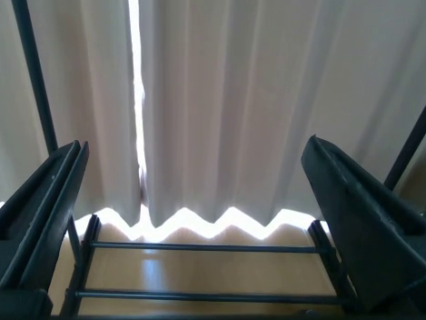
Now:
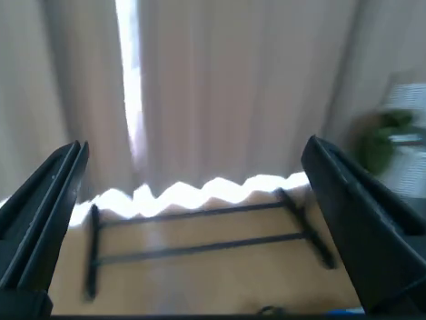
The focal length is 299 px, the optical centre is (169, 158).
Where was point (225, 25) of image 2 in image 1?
[270, 19]
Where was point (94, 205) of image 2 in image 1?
[92, 218]
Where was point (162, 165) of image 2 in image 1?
[174, 184]
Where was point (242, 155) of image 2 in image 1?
[273, 184]
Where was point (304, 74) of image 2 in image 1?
[372, 91]
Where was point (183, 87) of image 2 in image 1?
[205, 96]
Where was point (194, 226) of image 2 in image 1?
[203, 263]
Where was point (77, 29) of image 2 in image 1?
[78, 15]
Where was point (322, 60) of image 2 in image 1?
[401, 75]
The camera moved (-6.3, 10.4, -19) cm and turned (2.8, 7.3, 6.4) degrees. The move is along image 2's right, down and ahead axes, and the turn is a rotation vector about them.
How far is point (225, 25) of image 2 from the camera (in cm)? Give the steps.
Same point in image 1: (270, 19)
Lens distortion: small
With the camera's turn undone = (270, 19) rotated by (-2.8, -7.3, -6.4) degrees = (213, 33)
Shift in x = 213 - 225 = -12 px
Pixels from centre = 213 - 169 = 44 px
Depth = (focal length * move right - pixels from centre * move ahead) / shift = (299 * (-6.3) - 44 * (-19)) / (-12) = (-1883.7 - (-836)) / (-12) = -1047.7 / (-12) = 87.3 cm
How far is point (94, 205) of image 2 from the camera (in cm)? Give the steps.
Same point in image 1: (92, 218)
Lens distortion: small
With the camera's turn undone = (92, 218) rotated by (-2.8, -7.3, -6.4) degrees = (57, 247)
Shift in y = 247 - 205 = 42 px
Pixels from centre = 247 - 158 = 89 px
Depth = (focal length * move down - pixels from centre * move ahead) / shift = (299 * 10.4 - 89 * (-19)) / 42 = (3109.6 - (-1691)) / 42 = 4800.6 / 42 = 114.3 cm
